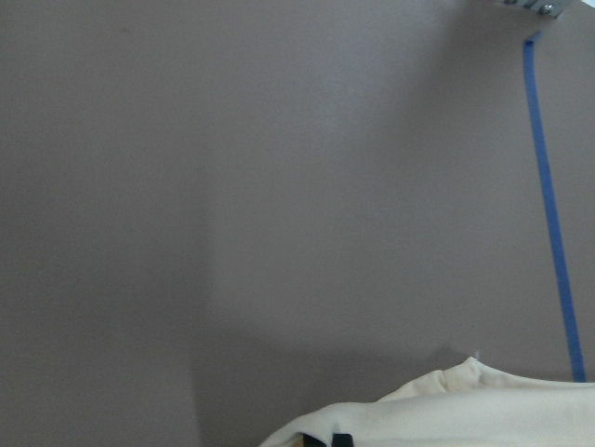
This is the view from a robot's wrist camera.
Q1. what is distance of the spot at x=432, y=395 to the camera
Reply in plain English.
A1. From where the picture was taken, the spot at x=432, y=395 is about 22.6 cm away.

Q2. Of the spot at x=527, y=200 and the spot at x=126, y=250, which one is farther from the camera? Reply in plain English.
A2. Between the spot at x=126, y=250 and the spot at x=527, y=200, the one lying at greater depth is the spot at x=527, y=200.

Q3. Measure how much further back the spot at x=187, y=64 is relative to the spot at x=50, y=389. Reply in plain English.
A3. Relative to the camera, the spot at x=187, y=64 is deeper than the spot at x=50, y=389 by 5.9 cm.

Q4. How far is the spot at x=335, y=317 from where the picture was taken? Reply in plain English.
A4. The depth at the spot at x=335, y=317 is 23.1 cm.

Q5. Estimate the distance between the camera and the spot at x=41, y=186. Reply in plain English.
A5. The spot at x=41, y=186 lies at roughly 20.7 cm from the camera.

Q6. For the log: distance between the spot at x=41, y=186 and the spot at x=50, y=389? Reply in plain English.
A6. The spot at x=41, y=186 and the spot at x=50, y=389 are 9.3 cm apart.

